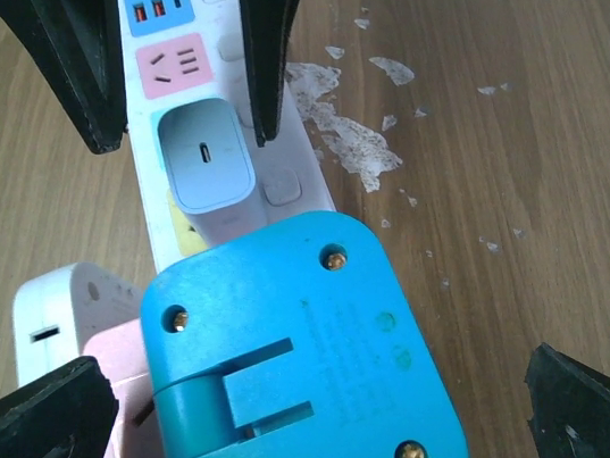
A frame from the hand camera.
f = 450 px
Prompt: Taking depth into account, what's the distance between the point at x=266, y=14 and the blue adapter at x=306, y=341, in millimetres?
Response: 78

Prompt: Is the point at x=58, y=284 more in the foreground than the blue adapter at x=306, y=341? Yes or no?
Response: No.

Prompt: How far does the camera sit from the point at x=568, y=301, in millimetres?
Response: 192

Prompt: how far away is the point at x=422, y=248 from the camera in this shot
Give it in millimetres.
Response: 207

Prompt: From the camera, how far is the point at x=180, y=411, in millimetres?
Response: 88

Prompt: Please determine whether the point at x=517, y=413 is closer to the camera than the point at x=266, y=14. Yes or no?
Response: No.

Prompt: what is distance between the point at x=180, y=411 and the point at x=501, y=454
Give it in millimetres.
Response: 142

